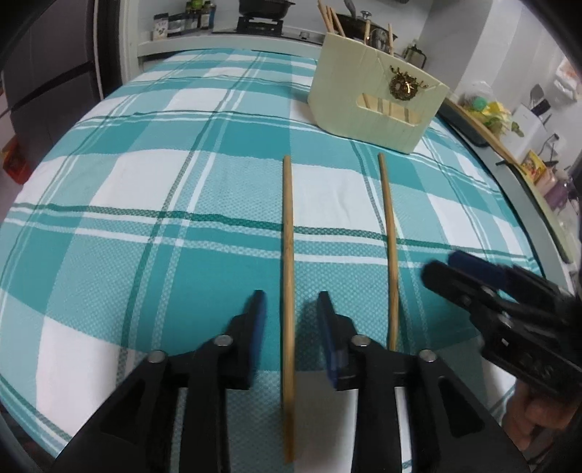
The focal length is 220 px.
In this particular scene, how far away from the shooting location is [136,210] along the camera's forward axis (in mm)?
142

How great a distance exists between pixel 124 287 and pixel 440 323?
225 millimetres

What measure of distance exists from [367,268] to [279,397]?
0.338ft

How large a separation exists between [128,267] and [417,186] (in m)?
0.29

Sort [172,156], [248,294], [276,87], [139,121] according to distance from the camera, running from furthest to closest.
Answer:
[276,87] → [139,121] → [172,156] → [248,294]

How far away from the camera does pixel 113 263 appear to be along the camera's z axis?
0.12 meters

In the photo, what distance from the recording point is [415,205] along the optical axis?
211mm

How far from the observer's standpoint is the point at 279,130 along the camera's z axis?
0.769ft

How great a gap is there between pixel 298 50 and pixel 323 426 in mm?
814

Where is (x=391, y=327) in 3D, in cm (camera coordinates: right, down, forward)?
(6.7, 5.6, 12.8)

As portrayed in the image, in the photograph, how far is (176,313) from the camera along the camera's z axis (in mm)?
110

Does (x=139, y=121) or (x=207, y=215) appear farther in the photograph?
(x=139, y=121)

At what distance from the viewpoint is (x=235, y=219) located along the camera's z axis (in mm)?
154

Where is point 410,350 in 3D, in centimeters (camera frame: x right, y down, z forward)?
(8.2, 7.4, 12.3)

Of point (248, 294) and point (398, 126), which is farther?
point (398, 126)

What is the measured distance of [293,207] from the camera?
172 mm

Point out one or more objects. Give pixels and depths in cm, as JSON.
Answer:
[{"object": "cream utensil holder", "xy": [378, 106], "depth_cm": 21.8}]

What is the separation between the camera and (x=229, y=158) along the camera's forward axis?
191 mm
